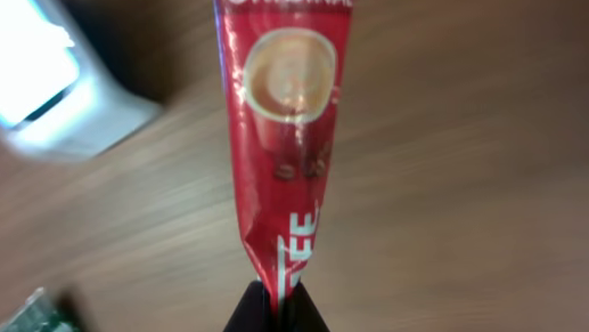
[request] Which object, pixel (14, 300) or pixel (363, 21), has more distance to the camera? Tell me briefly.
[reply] That's pixel (14, 300).
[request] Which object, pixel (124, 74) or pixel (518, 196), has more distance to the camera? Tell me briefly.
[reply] That's pixel (124, 74).
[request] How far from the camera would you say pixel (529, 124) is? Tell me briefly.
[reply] The depth is 216 mm.
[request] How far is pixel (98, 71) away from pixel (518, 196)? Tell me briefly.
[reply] Around 268 mm, point to point.
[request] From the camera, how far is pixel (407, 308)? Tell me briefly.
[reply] Estimated at 246 mm.
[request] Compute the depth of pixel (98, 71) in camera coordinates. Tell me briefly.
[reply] It's about 228 mm away.
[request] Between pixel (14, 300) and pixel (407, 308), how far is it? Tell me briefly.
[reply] About 379 mm, straight-line.
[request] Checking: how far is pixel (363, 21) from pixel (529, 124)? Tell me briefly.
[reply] I'd say 115 mm.
